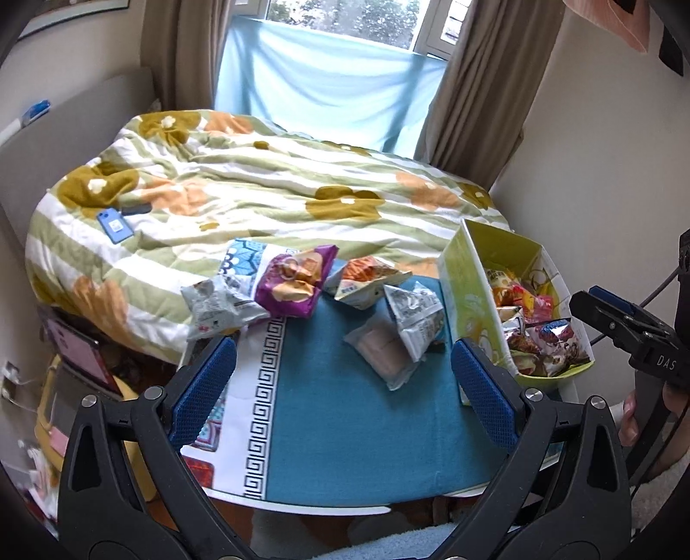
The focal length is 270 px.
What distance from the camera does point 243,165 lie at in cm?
89.0

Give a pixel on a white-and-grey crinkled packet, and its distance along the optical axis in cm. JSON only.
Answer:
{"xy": [416, 315], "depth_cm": 33.7}

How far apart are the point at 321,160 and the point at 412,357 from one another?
0.906m

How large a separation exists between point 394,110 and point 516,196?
82.8 centimetres

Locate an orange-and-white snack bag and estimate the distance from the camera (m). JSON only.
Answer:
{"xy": [365, 280], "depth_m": 0.362}

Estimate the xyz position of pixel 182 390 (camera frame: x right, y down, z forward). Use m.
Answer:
(-0.054, 0.042, 0.068)

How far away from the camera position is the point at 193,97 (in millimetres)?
1019

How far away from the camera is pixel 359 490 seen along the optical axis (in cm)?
23.1

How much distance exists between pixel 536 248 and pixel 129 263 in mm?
1007

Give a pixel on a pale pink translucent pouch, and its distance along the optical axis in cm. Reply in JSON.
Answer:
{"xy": [384, 349], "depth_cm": 34.4}

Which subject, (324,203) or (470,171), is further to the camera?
(470,171)

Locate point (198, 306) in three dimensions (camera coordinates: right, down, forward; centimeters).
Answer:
(-18.6, 5.5, 29.8)

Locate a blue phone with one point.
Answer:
(114, 226)

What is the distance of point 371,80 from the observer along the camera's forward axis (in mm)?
1186

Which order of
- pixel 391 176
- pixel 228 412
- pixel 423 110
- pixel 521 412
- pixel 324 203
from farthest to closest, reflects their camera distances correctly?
1. pixel 423 110
2. pixel 391 176
3. pixel 324 203
4. pixel 228 412
5. pixel 521 412

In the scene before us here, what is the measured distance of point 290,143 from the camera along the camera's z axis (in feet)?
3.439

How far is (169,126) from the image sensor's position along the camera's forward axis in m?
0.830

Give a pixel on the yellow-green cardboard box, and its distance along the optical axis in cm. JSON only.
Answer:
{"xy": [470, 293], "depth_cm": 36.9}

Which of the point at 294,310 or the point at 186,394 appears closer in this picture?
the point at 186,394

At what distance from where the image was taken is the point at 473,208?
1057 millimetres

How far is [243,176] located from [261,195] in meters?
0.129

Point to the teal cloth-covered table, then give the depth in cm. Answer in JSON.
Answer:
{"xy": [345, 431], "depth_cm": 28.4}

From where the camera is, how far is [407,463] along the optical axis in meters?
0.262
